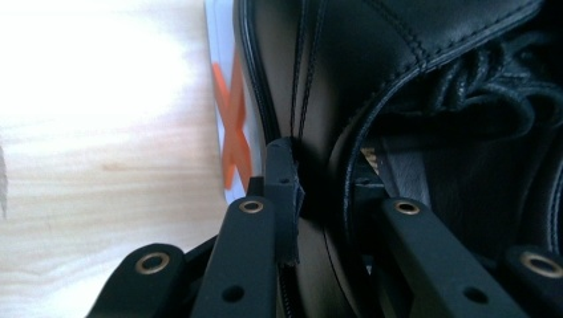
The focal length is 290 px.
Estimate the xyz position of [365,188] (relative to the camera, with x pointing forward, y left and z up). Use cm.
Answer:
(8.4, -2.4, -0.9)

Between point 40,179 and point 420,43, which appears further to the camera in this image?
point 40,179

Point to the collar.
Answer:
(319, 192)

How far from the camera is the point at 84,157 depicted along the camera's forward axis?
0.993ft

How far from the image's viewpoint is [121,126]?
0.310m

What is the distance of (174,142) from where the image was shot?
328 millimetres

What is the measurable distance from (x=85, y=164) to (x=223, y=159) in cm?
14.4

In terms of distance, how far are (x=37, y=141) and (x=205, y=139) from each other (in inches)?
6.47

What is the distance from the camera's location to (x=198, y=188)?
13.51 inches

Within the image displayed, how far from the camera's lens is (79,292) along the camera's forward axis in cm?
31.7

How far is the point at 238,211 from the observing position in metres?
0.075

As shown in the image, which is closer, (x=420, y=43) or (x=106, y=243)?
(x=420, y=43)

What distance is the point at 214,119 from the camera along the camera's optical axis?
1.112 feet

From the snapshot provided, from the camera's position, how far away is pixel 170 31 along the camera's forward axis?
1.023ft

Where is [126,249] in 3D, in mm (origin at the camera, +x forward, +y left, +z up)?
(326, 176, -103)

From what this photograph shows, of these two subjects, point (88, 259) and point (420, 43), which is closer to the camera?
point (420, 43)

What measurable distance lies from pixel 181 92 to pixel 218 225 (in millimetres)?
166

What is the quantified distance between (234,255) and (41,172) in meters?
0.332
